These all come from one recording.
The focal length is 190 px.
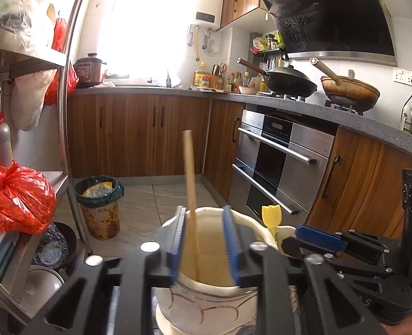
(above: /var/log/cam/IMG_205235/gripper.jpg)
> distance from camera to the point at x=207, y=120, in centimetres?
145 cm
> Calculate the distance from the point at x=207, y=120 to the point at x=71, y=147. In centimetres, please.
110 cm
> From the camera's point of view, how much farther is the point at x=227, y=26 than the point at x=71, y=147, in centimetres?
32 cm
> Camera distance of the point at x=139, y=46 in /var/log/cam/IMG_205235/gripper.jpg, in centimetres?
154 cm
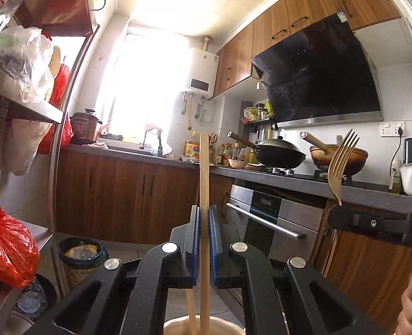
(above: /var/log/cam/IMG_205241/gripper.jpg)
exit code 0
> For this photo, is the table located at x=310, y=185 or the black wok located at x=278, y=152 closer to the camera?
the table
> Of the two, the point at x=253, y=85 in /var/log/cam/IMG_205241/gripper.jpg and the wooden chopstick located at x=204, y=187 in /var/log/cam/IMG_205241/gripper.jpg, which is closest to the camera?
the wooden chopstick located at x=204, y=187 in /var/log/cam/IMG_205241/gripper.jpg
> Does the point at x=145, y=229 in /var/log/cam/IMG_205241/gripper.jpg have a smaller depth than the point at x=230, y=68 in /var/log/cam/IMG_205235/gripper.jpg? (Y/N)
Y
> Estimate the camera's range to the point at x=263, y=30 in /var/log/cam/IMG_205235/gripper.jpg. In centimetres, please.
135 cm
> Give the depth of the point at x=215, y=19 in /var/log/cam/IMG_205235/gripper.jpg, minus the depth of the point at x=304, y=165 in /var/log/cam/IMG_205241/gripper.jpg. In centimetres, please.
23 cm
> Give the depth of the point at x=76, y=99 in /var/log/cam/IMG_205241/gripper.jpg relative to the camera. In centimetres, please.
135 cm
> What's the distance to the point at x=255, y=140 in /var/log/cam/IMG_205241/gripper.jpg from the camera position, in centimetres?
172 cm
